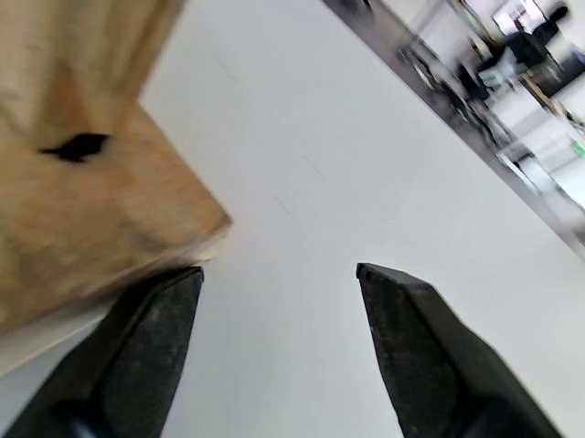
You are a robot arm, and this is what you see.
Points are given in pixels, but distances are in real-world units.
> Let me check the distance from pixel 128,255 to pixel 85,286.
About 1.1cm
> Let me know the depth of pixel 85,286.
About 6.3cm
> Estimate the true distance between pixel 72,297 and pixel 102,275.
About 0.7cm
> If I'm looking through this camera, how far away is pixel 35,359?
About 7.2cm
> How far off is pixel 35,359 from pixel 87,303?
About 2.5cm
> Give me the depth of pixel 102,275.
About 6.6cm
> What's the z-distance of pixel 59,245 from the camera?
About 6.4cm
> Pixel 87,303 — depth?
About 6.7cm
